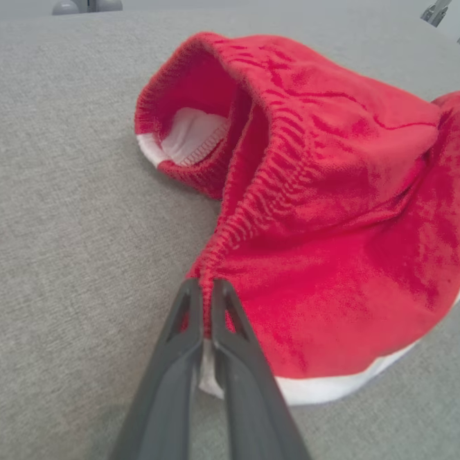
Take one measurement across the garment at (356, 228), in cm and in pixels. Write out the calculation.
Actual size: about 13.3 cm
Endpoints: (345, 394), (368, 77)
Size in pixels = sqrt((368 - 345)^2 + (394 - 77)^2) = 318 px
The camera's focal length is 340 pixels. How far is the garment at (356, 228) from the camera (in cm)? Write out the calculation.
Depth = focal length * actual size / size in pixels = 340 * 13.3 / 318 = 14.2 cm
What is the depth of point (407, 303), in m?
0.14
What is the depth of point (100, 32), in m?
0.26
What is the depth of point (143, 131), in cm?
17.5
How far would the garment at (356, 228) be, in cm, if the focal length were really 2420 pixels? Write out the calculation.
Depth = focal length * actual size / size in pixels = 2420 * 13.3 / 318 = 101.2 cm
